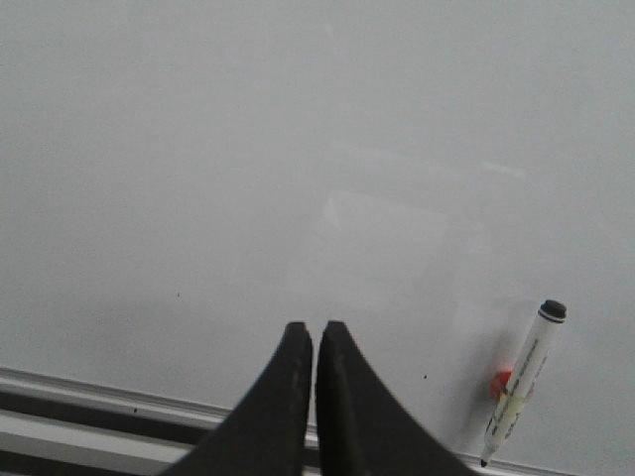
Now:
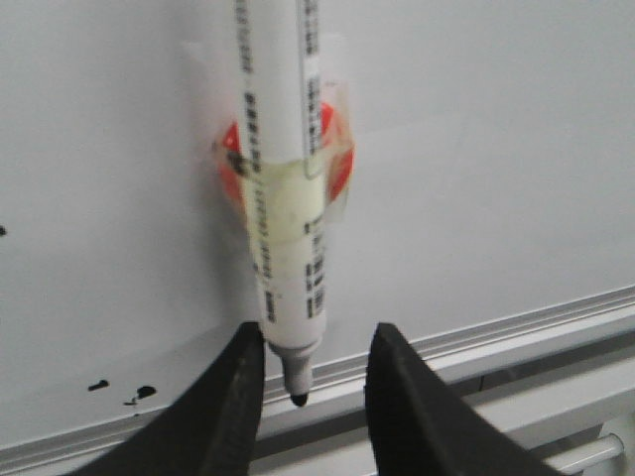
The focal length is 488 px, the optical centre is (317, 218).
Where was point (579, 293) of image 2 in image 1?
out of view
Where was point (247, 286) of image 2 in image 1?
[473, 419]
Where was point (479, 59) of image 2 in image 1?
[581, 376]
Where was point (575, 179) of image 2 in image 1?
[609, 428]
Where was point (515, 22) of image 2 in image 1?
[597, 369]
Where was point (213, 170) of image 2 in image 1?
[483, 381]
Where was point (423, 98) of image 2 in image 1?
[557, 382]
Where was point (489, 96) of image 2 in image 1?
[581, 388]
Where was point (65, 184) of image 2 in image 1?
[443, 372]
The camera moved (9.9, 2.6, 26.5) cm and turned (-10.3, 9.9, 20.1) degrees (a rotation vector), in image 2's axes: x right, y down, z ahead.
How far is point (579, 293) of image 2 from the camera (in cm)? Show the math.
Same point in image 1: out of view, so can't triangulate
Depth: about 17.8 cm
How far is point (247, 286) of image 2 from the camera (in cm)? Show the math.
Same point in image 1: (473, 419)
Lens distortion: small
Corrected for the turn = (473, 419) rotated by (10.3, -9.9, -20.1) degrees = (420, 272)
Disparity in x = 420 - 247 = 173 px
Pixels from centre = 420 - 317 = 103 px
Depth = (focal length * move right - pixels from centre * move ahead) / disparity = (488 * 9.9 - 103 * 26.5) / 173 = (4831.2 - 2729.5) / 173 = 2101.7 / 173 = 12.1 cm
